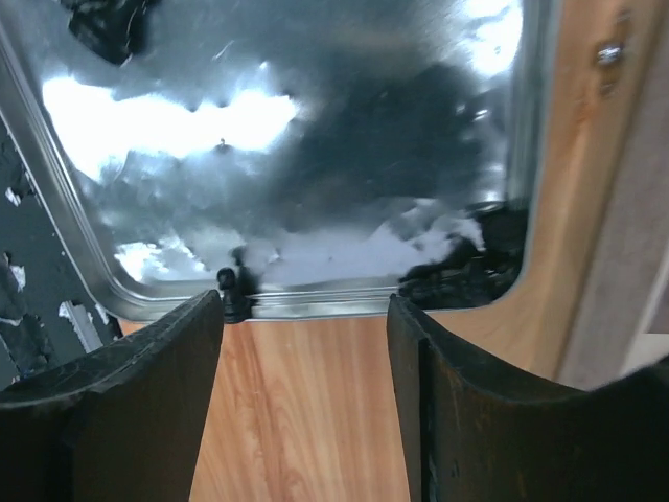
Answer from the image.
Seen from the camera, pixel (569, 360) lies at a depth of 17.9 centimeters.
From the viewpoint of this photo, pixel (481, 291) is 17.9 centimeters away.
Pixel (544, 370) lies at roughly 20.3 centimeters from the camera.
